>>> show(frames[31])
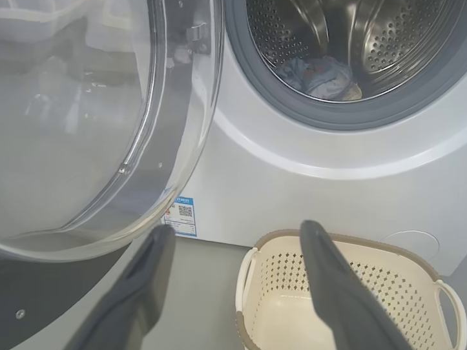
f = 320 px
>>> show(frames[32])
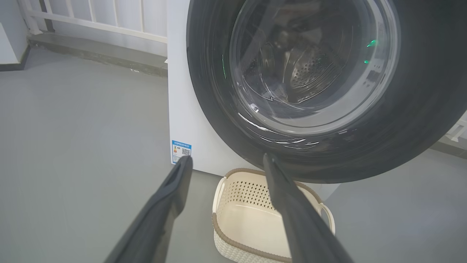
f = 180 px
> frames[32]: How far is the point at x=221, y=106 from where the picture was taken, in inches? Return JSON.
{"estimate_in": 17.7}
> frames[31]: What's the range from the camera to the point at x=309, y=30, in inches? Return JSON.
{"estimate_in": 26.6}
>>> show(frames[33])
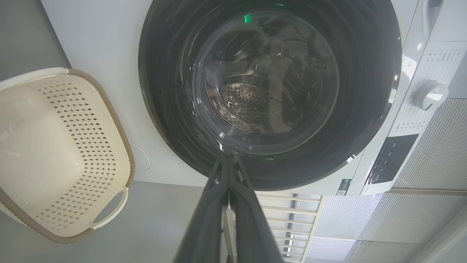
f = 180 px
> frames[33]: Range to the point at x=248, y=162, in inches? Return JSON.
{"estimate_in": 16.8}
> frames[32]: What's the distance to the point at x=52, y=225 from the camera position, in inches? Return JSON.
{"estimate_in": 16.7}
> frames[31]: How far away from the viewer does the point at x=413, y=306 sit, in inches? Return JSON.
{"estimate_in": 18.6}
